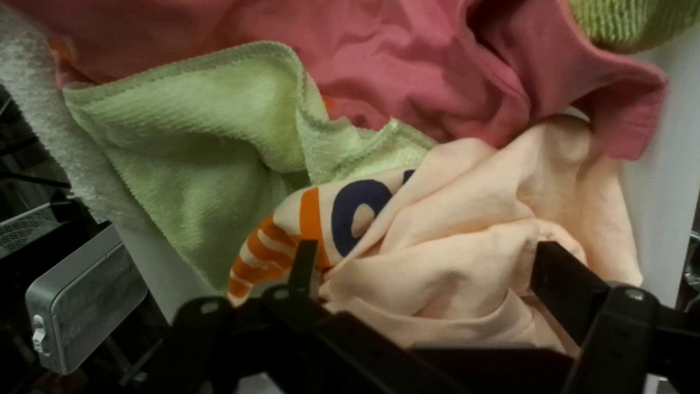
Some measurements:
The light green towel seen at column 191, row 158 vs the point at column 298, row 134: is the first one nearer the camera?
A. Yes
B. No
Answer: B. No
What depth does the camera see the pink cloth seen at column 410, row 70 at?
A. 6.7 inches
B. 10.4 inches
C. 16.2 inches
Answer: A. 6.7 inches
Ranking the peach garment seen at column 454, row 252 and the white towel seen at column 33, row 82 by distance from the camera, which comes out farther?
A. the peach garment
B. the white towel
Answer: B. the white towel
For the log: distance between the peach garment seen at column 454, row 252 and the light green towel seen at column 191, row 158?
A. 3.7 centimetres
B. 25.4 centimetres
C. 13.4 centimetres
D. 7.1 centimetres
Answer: C. 13.4 centimetres
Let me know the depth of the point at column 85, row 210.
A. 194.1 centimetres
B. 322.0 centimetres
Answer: A. 194.1 centimetres
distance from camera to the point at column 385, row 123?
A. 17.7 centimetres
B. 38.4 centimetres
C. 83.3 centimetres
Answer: A. 17.7 centimetres
